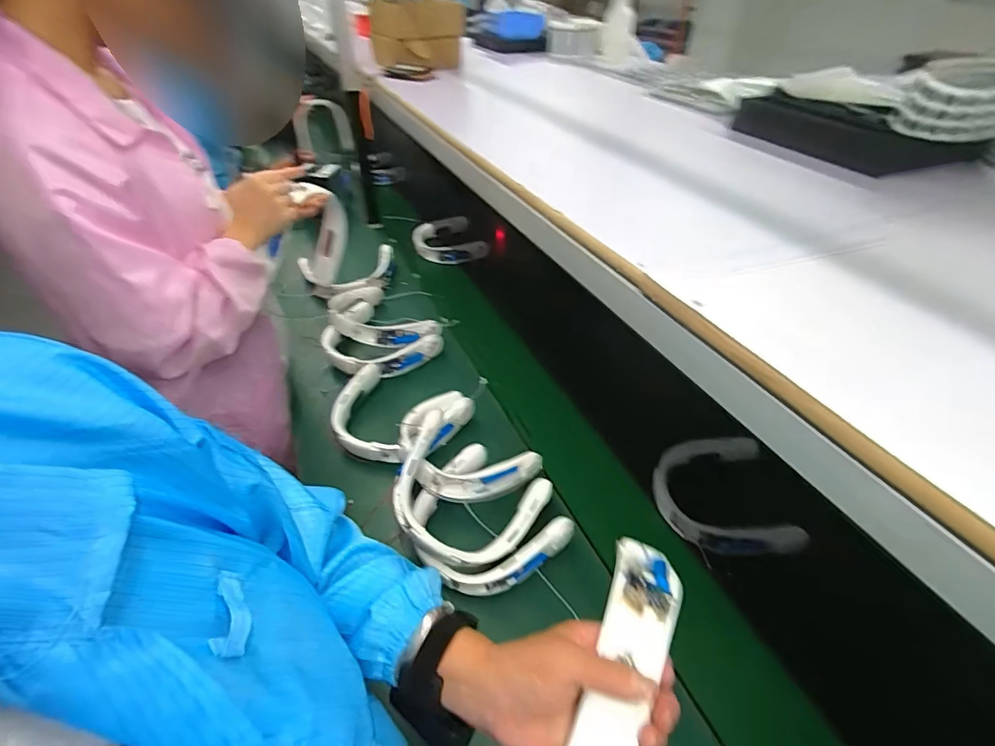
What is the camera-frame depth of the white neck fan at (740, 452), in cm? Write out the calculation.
Edge pixels: (660, 457), (808, 543)
Physical span across the view ≈ 28.2 cm
Span in the image = √((808 − 660)² + (543 − 457)²) = 171 px
Focal length ≈ 480 px
Distance from the camera = focal length × physical span ÷ span in the image = 480 × 28.2 ÷ 171 = 79.2 cm
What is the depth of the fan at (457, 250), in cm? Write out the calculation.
Edge pixels: (418, 255), (486, 242)
Physical span across the view ≈ 21.8 cm
Span in the image = √((486 − 418)² + (255 − 242)²) = 69 px
Distance from the camera = focal length × physical span ÷ span in the image = 480 × 21.8 ÷ 69 = 151.7 cm
